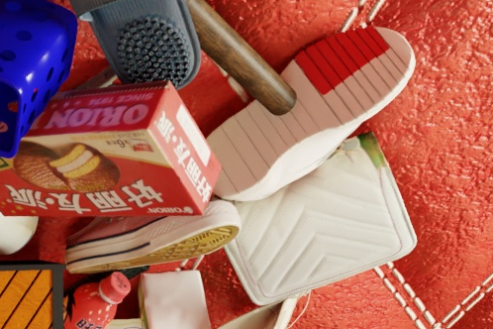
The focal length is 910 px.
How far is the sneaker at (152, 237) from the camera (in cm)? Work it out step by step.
Edge pixels: (66, 250), (241, 223)
Real size across the view ≈ 19.0 cm
Size in pixels = √((241 - 66)² + (250 - 223)²) = 177 px
Distance from the camera = focal length × real size / size in pixels = 910 × 19.0 / 177 = 97.7 cm
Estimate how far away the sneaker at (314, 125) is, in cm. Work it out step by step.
Edge pixels: (215, 194), (397, 32)
Real size across the view ≈ 24.5 cm
Size in pixels = √((397 - 215)² + (194 - 32)²) = 244 px
Distance from the camera = focal length × real size / size in pixels = 910 × 24.5 / 244 = 91.4 cm
